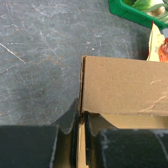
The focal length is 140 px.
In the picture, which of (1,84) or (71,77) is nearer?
(1,84)

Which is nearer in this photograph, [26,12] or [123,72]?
[123,72]

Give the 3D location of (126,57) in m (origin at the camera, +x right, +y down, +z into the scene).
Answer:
(0.158, -0.098, 0.512)

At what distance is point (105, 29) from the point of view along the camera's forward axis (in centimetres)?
48.0

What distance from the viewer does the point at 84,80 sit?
0.346ft

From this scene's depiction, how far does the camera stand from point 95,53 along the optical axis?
43.3 cm

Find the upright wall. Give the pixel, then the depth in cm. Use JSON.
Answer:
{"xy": [138, 84], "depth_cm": 10.5}

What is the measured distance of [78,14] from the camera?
42.2 cm

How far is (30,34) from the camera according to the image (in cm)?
32.7

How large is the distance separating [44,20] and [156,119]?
1.114 feet

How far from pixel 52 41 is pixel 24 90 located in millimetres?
147

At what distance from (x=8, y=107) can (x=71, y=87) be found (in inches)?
5.96

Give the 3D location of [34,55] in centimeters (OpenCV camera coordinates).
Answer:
(-11.7, -6.7, 32.4)

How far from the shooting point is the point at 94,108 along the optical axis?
96mm

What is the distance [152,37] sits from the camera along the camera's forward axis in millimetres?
497

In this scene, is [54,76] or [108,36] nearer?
[54,76]

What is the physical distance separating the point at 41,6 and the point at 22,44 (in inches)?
4.84

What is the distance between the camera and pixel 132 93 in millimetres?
101
